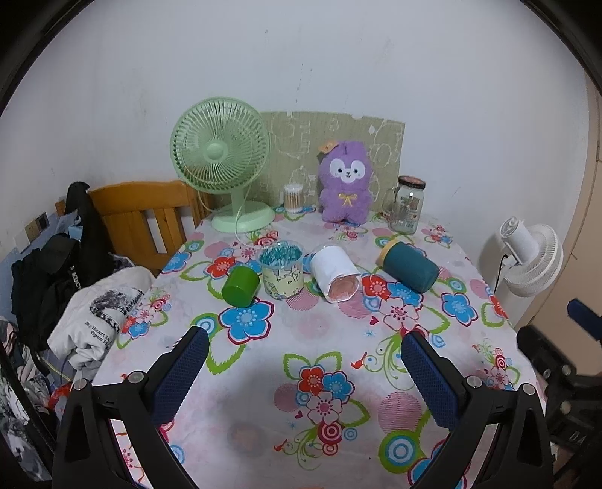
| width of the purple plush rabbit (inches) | 5 |
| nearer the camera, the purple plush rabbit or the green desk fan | green desk fan |
